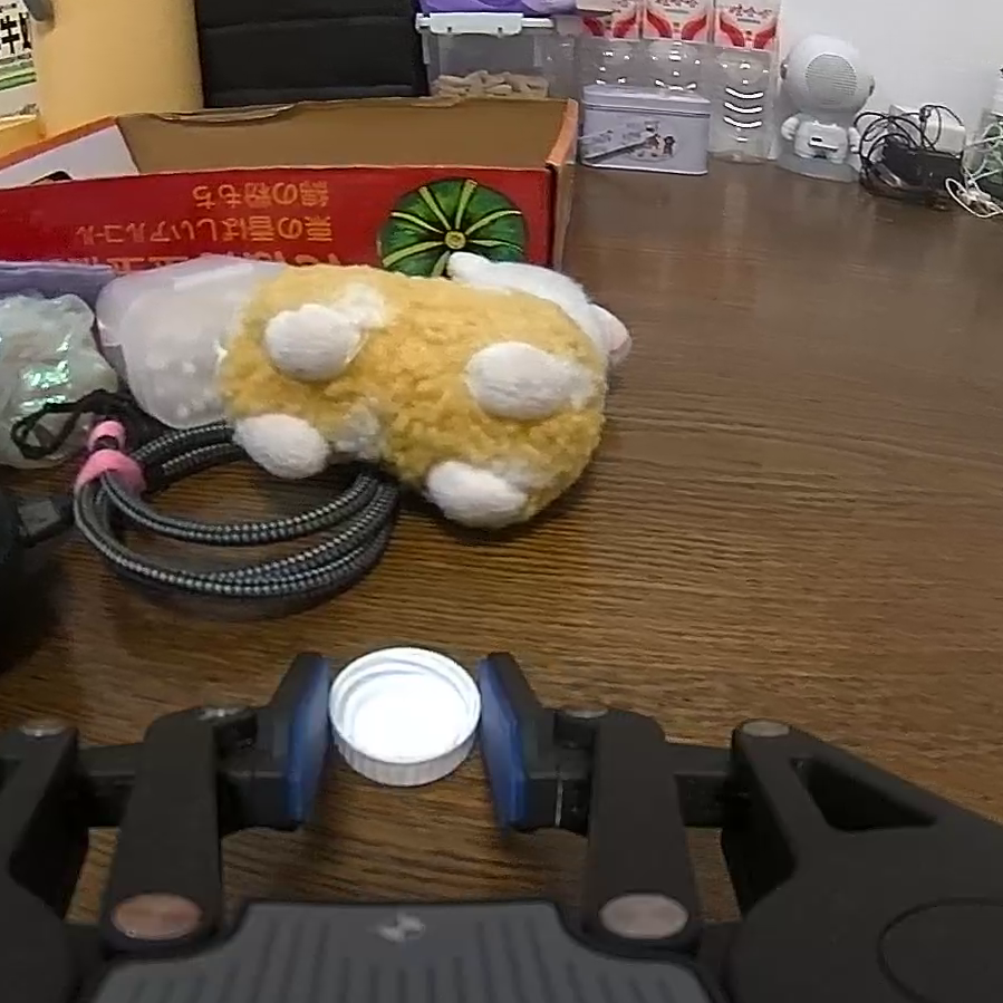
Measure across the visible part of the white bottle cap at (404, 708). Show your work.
Real size ≈ 2.5 cm
Opposite edges: (404, 647), (404, 785)
Size in the image = 785 - 647 = 138 px
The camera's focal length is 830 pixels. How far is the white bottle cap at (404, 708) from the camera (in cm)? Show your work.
Distance = focal length · real size / size in the image = 830 · 2.5 / 138 = 15.0 cm
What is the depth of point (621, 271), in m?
0.405
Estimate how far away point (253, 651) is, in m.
0.191
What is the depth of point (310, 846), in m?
0.146
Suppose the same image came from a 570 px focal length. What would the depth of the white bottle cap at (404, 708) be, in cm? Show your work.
Distance = focal length · real size / size in the image = 570 · 2.5 / 138 = 10.3 cm
